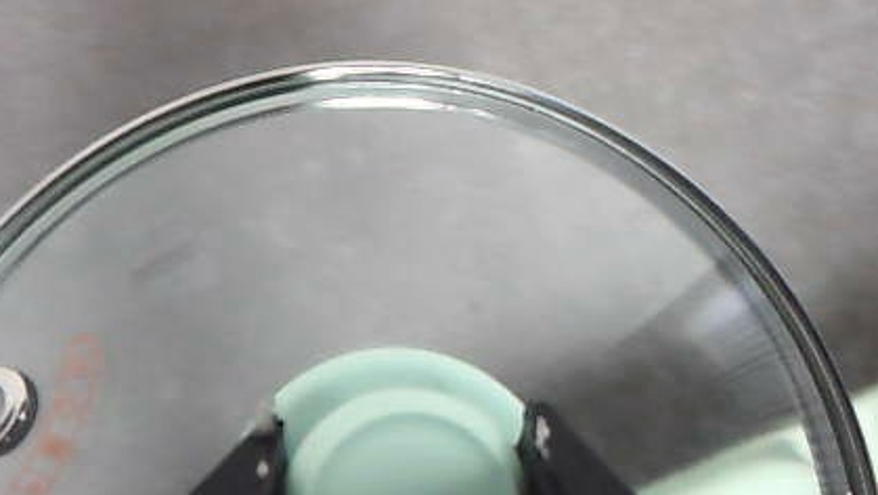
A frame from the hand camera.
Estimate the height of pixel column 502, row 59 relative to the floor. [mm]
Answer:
0
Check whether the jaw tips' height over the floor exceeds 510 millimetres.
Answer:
no
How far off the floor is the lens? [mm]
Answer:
366
